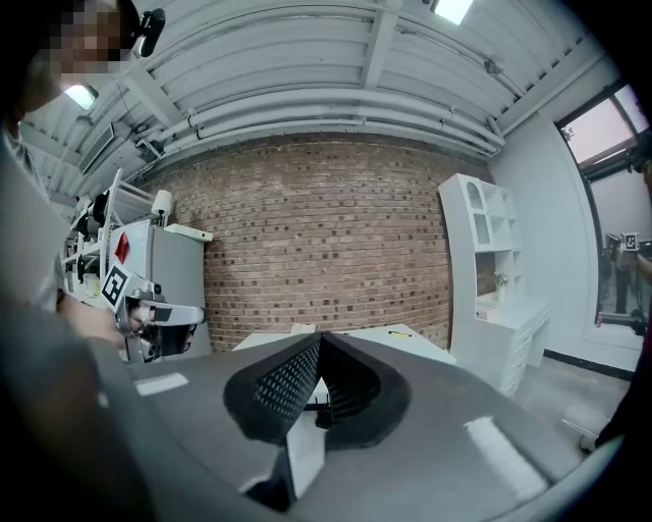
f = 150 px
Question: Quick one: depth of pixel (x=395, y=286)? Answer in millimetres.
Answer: 1160

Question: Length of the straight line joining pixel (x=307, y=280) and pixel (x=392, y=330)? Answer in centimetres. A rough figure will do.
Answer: 74

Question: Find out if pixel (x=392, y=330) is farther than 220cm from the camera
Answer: No

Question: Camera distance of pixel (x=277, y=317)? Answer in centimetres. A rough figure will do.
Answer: 112

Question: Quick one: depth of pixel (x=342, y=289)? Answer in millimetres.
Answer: 1146

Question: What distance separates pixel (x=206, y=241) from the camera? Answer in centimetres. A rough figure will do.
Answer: 106

